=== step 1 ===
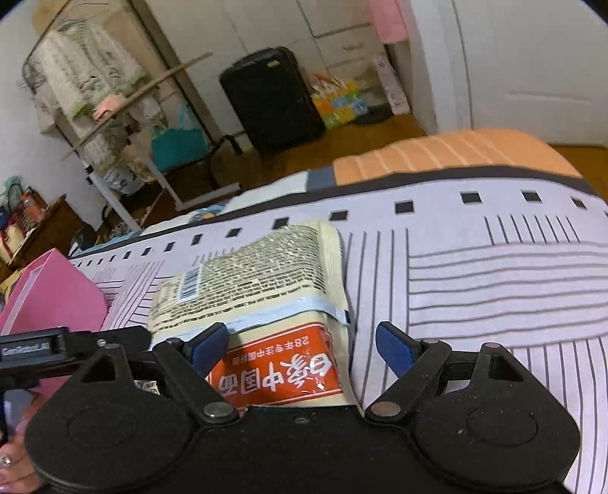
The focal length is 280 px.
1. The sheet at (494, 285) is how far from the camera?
About 5.3 in.
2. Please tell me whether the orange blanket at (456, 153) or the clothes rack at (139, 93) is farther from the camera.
The clothes rack.
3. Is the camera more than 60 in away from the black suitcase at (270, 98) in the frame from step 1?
No.
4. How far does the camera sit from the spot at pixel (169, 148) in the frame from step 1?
About 47.8 in.
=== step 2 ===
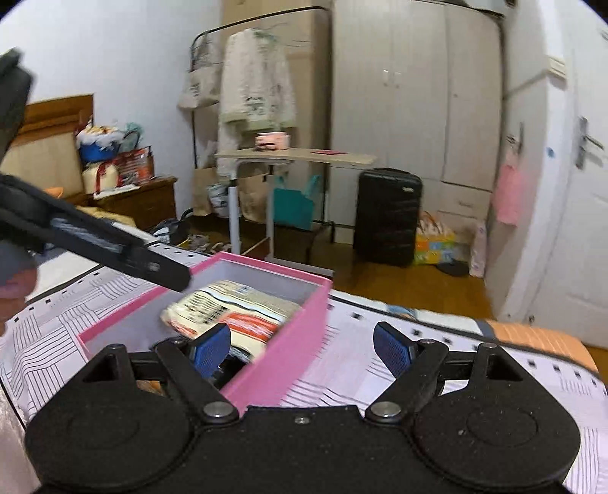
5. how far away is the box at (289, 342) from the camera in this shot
About 11.0 in.
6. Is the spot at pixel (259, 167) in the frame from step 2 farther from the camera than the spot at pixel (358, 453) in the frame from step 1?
Yes.
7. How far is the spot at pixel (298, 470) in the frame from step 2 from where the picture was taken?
About 1.6 in.
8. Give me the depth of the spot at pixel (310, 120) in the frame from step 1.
About 49.0 in.
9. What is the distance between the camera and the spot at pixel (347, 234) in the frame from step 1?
About 8.1 in.
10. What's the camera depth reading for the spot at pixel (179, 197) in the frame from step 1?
About 50.6 in.
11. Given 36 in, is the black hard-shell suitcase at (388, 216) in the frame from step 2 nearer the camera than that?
No.
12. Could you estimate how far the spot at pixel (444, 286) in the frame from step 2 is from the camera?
About 54.1 in.
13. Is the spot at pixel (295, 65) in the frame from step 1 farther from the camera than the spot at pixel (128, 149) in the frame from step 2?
No.
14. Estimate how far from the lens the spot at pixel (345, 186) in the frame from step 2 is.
About 64.3 in.
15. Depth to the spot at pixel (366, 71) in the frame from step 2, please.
About 50.9 in.
